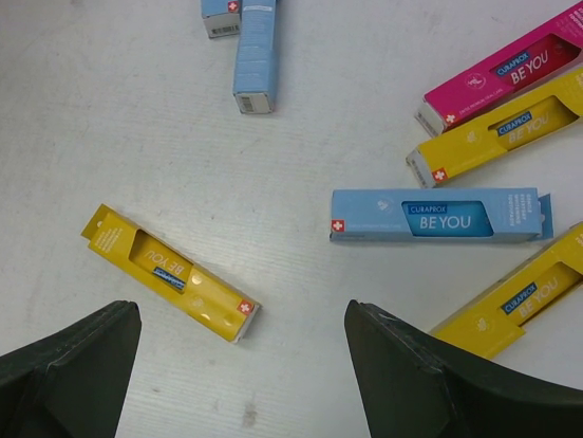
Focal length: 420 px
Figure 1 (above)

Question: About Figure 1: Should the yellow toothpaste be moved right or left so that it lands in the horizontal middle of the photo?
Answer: left

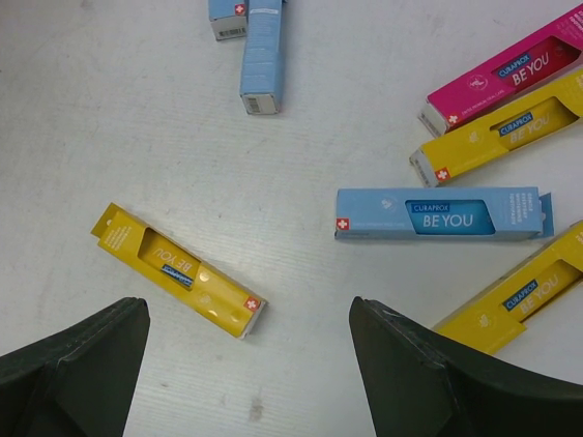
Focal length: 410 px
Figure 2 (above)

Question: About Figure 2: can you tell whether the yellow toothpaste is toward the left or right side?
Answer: right

